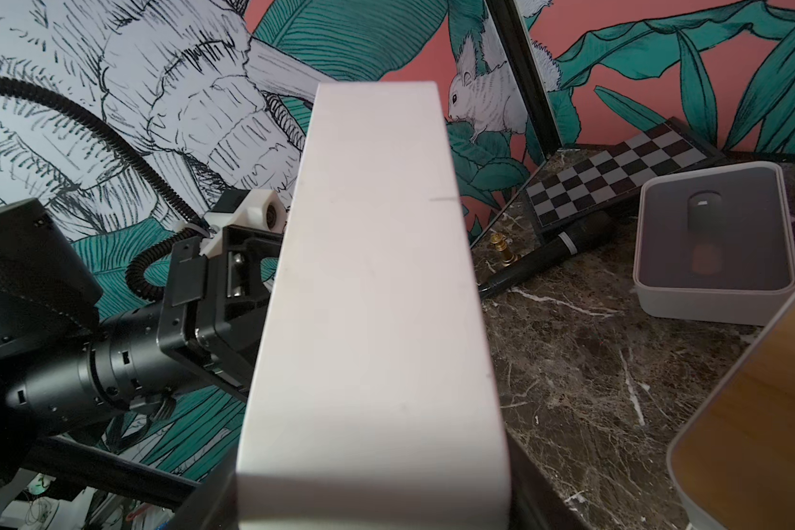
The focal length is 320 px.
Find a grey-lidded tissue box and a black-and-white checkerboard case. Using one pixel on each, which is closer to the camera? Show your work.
Grey-lidded tissue box: pixel (714, 266), depth ≈ 35.7 cm
Black-and-white checkerboard case: pixel (605, 179), depth ≈ 52.6 cm
Comparison: 35.7 < 52.6
Closer to the camera: grey-lidded tissue box
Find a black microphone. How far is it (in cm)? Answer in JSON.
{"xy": [590, 230], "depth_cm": 48.9}
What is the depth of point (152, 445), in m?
0.555
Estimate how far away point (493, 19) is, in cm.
59.1
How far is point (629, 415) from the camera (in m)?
0.365
